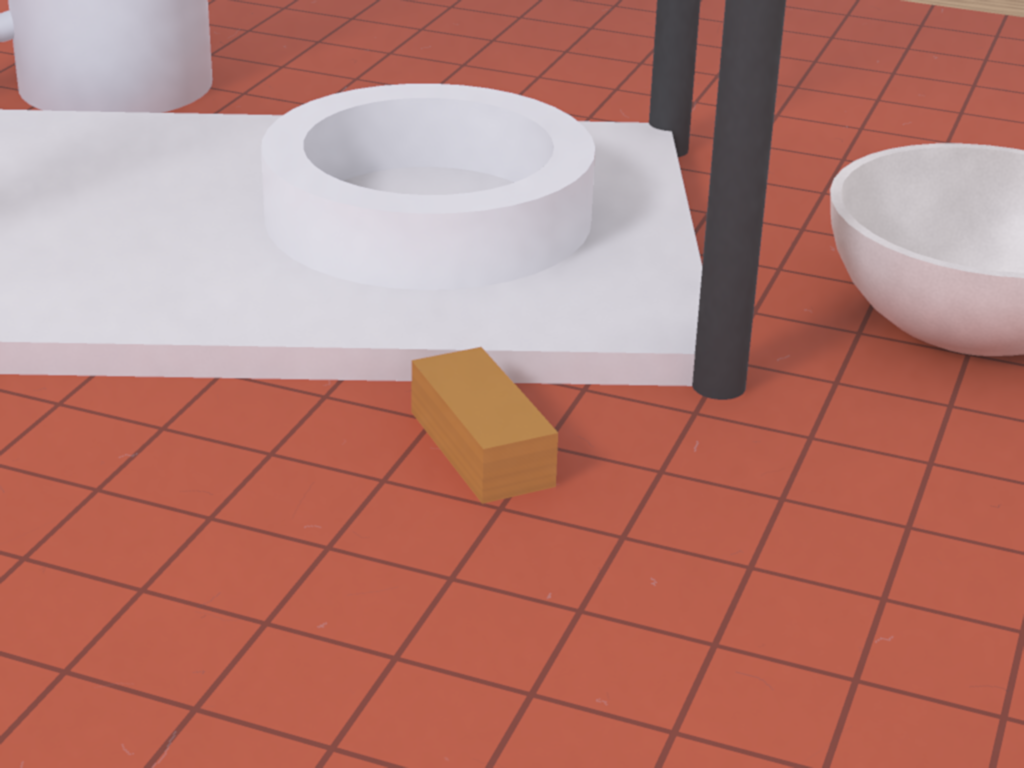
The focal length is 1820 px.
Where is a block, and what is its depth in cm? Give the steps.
Pixel: (484, 424)
Opposite edges: (444, 453), (522, 393)
Size in pixels = √((522 − 444)² + (453 − 393)²) = 98 px
Real size ≈ 2.5 cm
Distance = focal length × real size / size in pixels = 1820 × 2.5 / 98 = 46.4 cm
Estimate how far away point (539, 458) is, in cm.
44.7
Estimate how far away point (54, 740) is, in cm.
36.8
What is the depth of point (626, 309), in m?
0.52
